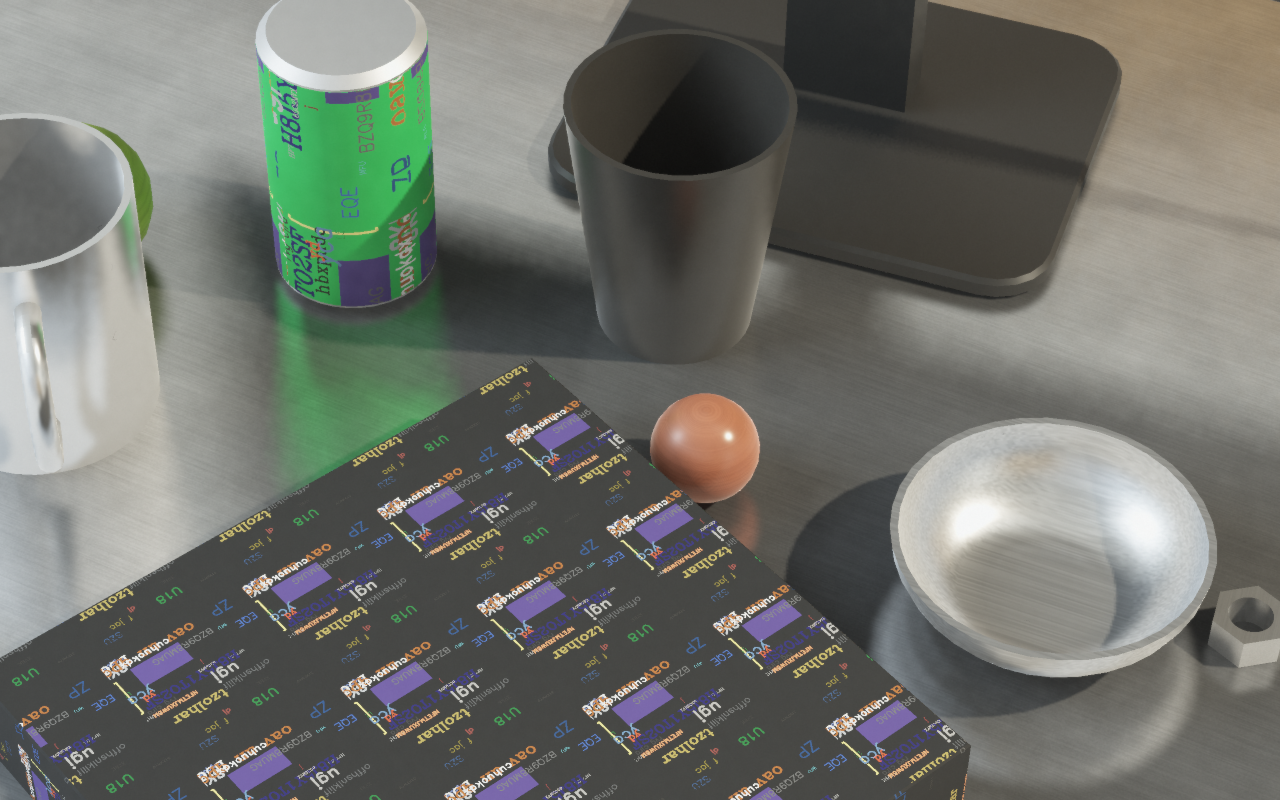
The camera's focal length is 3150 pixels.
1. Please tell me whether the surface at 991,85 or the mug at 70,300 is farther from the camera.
The more distant is the surface at 991,85.
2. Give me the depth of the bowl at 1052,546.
Around 118.6 cm.
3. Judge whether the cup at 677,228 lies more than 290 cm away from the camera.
no
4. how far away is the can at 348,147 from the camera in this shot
Roughly 121.0 cm.
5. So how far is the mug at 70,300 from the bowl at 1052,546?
The distance is about 37.7 cm.
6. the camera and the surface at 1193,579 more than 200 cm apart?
no
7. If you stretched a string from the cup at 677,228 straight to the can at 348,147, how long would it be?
Around 13.2 cm, point to point.
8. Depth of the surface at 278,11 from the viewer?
Close to 121.6 cm.
